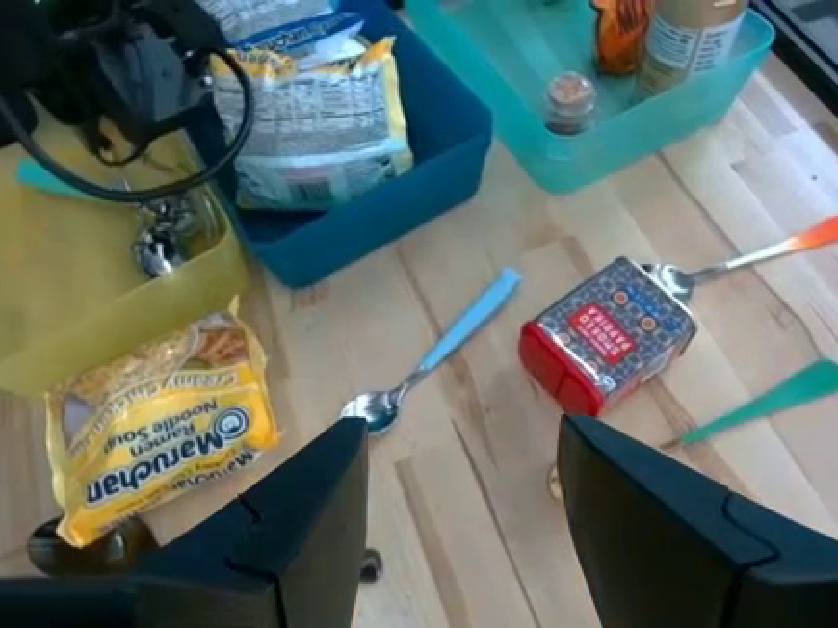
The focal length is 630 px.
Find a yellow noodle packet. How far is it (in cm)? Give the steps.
Position in the image: (160, 420)
Edges: (52, 474), (263, 371)
Size in the image = sqrt((263 - 52)**2 + (474 - 371)**2) = 235 px
Real size ~ 13.4 cm
Distance = focal length * real size / size in the image = 630 * 13.4 / 235 = 35.9 cm
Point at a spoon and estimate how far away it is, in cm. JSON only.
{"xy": [384, 405], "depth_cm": 39.0}
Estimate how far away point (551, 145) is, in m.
0.42
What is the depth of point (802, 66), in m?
0.49
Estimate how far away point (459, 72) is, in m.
0.48
